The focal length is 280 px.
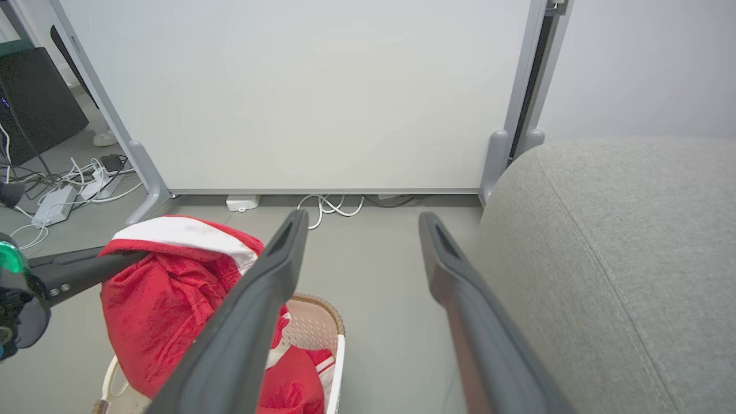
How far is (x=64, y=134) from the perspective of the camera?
158.5 centimetres

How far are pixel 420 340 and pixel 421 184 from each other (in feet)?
1.269

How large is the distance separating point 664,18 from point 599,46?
0.370ft

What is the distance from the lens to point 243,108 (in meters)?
0.661

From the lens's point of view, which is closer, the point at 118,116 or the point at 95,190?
the point at 118,116

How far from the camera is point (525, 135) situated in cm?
63.5

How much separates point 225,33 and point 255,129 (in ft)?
0.688

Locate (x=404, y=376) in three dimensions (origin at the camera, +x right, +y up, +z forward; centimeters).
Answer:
(6.5, -29.0, 46.9)

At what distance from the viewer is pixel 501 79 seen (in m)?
0.569

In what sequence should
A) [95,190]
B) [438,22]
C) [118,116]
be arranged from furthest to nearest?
[95,190] → [118,116] → [438,22]

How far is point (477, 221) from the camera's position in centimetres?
75.7

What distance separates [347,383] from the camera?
46.6 centimetres

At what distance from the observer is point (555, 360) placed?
0.220 meters

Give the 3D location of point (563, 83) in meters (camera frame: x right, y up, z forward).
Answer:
(0.404, 0.250, 0.560)

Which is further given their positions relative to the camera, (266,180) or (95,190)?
(95,190)

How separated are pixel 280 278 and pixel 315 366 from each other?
1.410 ft

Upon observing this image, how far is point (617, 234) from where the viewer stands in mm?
229
